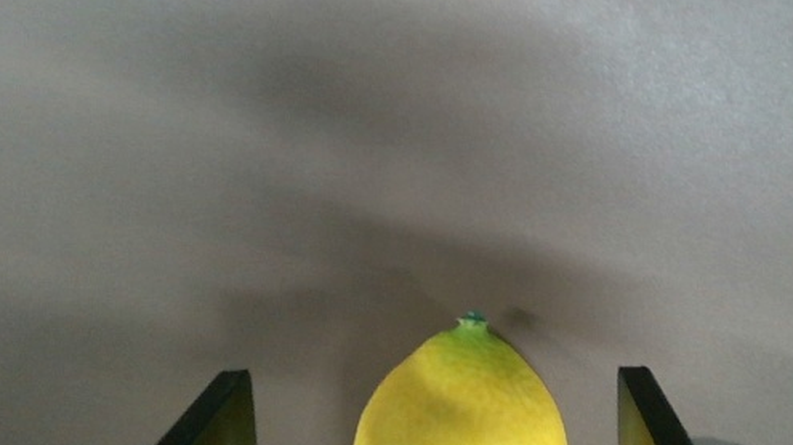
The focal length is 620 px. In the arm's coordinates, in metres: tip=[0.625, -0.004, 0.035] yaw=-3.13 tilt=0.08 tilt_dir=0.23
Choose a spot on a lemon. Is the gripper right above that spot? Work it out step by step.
Lemon: pixel (460, 431)
Going straight down, the gripper lands at: (437, 376)
Offset right in the picture ≈ 0.008 m
Offset up in the picture ≈ -0.002 m
Picture right, in the arm's axes = (cos(yaw), sin(yaw)) = (cos(-3.13), sin(-3.13)) = (-1.000, -0.012)
Picture up, in the arm's axes = (-sin(yaw), cos(yaw)) = (0.012, -1.000)
Move = offset right × picture right + offset up × picture up = 0.008 × (-1.000, -0.012) + (-0.002) × (0.012, -1.000) = (-0.008, 0.002) m
Target = tip + move = (0.625, -0.004) + (-0.008, 0.002) = (0.617, -0.002) m
Distance to move = √((-0.008)² + 0.002²) = 0.008 m
Lined up (within 0.02 m)? 0.008 < 0.02, so yes
